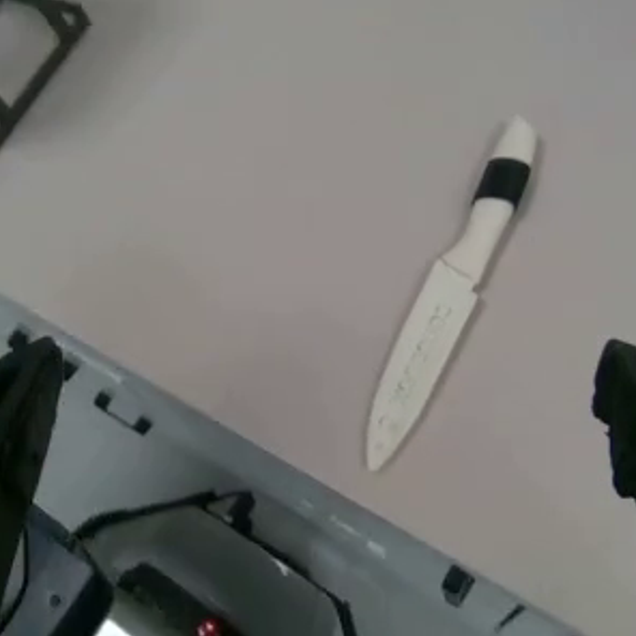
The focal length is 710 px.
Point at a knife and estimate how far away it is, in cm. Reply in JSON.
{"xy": [432, 325], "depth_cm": 32.4}
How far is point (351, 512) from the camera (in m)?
0.318
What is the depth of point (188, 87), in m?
0.412
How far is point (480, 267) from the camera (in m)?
0.326
